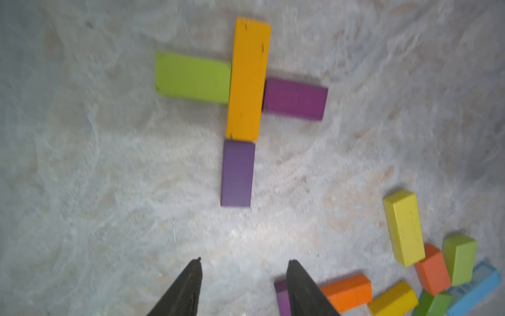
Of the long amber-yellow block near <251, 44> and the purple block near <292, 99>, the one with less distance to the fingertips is the purple block.
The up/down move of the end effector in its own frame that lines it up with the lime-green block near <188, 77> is 8.4 cm up.
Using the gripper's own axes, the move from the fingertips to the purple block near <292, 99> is 4.2 cm right, 6.7 cm up and 10.4 cm forward.
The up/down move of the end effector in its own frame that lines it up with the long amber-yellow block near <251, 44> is 10.6 cm up.
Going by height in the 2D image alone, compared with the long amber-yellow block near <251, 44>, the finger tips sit lower.
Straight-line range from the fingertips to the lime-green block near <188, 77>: 13.5 cm.
